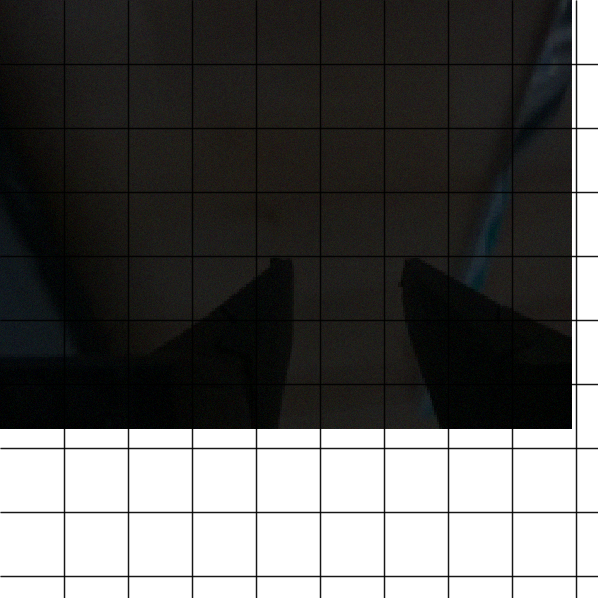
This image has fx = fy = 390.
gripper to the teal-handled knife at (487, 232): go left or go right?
right
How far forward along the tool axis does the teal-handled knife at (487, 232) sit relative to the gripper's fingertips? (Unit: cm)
6.6
